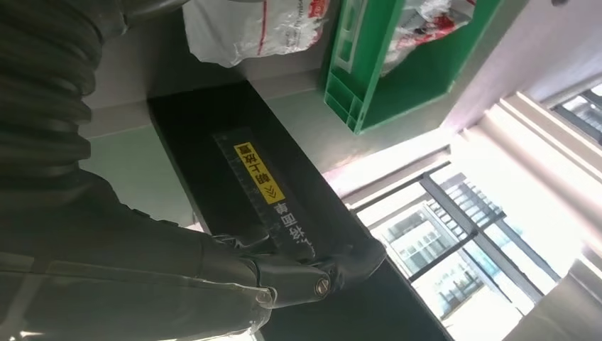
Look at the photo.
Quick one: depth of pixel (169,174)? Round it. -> 22 inches
